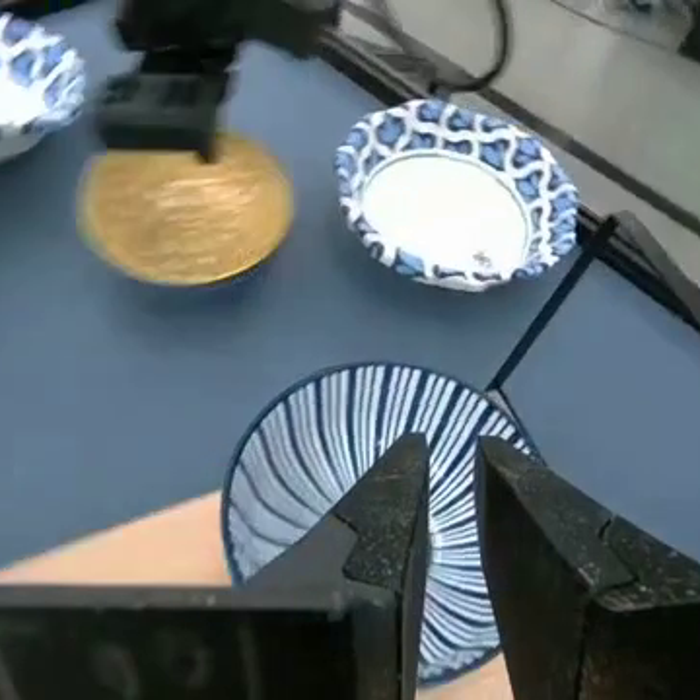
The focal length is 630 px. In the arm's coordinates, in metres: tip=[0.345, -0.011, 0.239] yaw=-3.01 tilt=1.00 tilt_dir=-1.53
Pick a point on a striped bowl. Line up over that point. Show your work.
Striped bowl: pixel (315, 440)
Where the gripper would land: (348, 686)
Error right in the image ≈ -0.025 m
Error up in the image ≈ 0.072 m
Image right, in the arm's axes = (cos(yaw), sin(yaw)) = (cos(-3.01), sin(-3.01)) = (-0.991, -0.131)
Image up, in the arm's axes = (-sin(yaw), cos(yaw)) = (0.131, -0.991)
Move = error right × image right + error up × image up = -0.025 × (-0.991, -0.131) + 0.072 × (0.131, -0.991) = (0.034, -0.068) m
Target = tip + move = (0.345, -0.011) + (0.034, -0.068) = (0.379, -0.079) m
Length of the move = √(0.034² + (-0.068)²) = 0.076 m
Lined up before the move (within 0.02 m)? 0.076 ≥ 0.02, so no
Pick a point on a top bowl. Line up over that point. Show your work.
Top bowl: pixel (457, 191)
Where the gripper would land: (348, 686)
Error right in the image ≈ 0.071 m
Error up in the image ≈ 0.352 m
Image right, in the arm's axes = (cos(yaw), sin(yaw)) = (cos(-3.01), sin(-3.01)) = (-0.991, -0.131)
Image up, in the arm's axes = (-sin(yaw), cos(yaw)) = (0.131, -0.991)
Move = error right × image right + error up × image up = 0.071 × (-0.991, -0.131) + 0.352 × (0.131, -0.991) = (-0.024, -0.358) m
Target = tip + move = (0.345, -0.011) + (-0.024, -0.358) = (0.321, -0.369) m
Length of the move = √((-0.024)² + (-0.358)²) = 0.359 m
Lined up before the move (within 0.02 m)? 0.359 ≥ 0.02, so no
